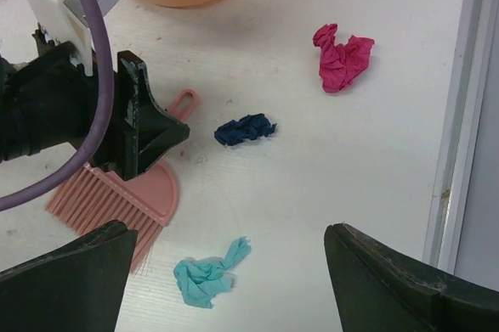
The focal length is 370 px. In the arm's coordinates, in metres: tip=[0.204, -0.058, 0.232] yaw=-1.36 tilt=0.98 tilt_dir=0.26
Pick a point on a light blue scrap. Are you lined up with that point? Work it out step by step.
Light blue scrap: at (203, 278)
Going straight down, the gripper lands at: (249, 228)
Error right in the image ≈ -0.045 m
Error up in the image ≈ -0.049 m
Image right, in the arm's axes = (cos(yaw), sin(yaw)) = (cos(-1.36), sin(-1.36)) = (0.209, -0.978)
Image up, in the arm's axes = (-sin(yaw), cos(yaw)) = (0.978, 0.209)
Move = error right × image right + error up × image up = -0.045 × (0.209, -0.978) + (-0.049) × (0.978, 0.209) = (-0.057, 0.034) m
Target = tip + move = (0.204, -0.058) + (-0.057, 0.034) = (0.147, -0.024) m
Distance to move = √((-0.057)² + 0.034²) = 0.066 m
Lined up (within 0.02 m)? 0.066 ≥ 0.02, so no
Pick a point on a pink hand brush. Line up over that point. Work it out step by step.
Pink hand brush: at (95, 199)
Going straight down, the gripper lands at: (249, 228)
Error right in the image ≈ -0.161 m
Error up in the image ≈ 0.031 m
Image right, in the arm's axes = (cos(yaw), sin(yaw)) = (cos(-1.36), sin(-1.36)) = (0.209, -0.978)
Image up, in the arm's axes = (-sin(yaw), cos(yaw)) = (0.978, 0.209)
Move = error right × image right + error up × image up = -0.161 × (0.209, -0.978) + 0.031 × (0.978, 0.209) = (-0.003, 0.164) m
Target = tip + move = (0.204, -0.058) + (-0.003, 0.164) = (0.201, 0.106) m
Distance to move = √((-0.003)² + 0.164²) = 0.164 m
Lined up before the move (within 0.02 m)? 0.164 ≥ 0.02, so no
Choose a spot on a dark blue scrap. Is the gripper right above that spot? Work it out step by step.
Dark blue scrap: at (253, 126)
Going straight down, the gripper lands at: (249, 228)
Error right in the image ≈ 0.006 m
Error up in the image ≈ 0.101 m
Image right, in the arm's axes = (cos(yaw), sin(yaw)) = (cos(-1.36), sin(-1.36)) = (0.209, -0.978)
Image up, in the arm's axes = (-sin(yaw), cos(yaw)) = (0.978, 0.209)
Move = error right × image right + error up × image up = 0.006 × (0.209, -0.978) + 0.101 × (0.978, 0.209) = (0.100, 0.015) m
Target = tip + move = (0.204, -0.058) + (0.100, 0.015) = (0.304, -0.043) m
Distance to move = √(0.100² + 0.015²) = 0.101 m
Lined up (within 0.02 m)? 0.101 ≥ 0.02, so no
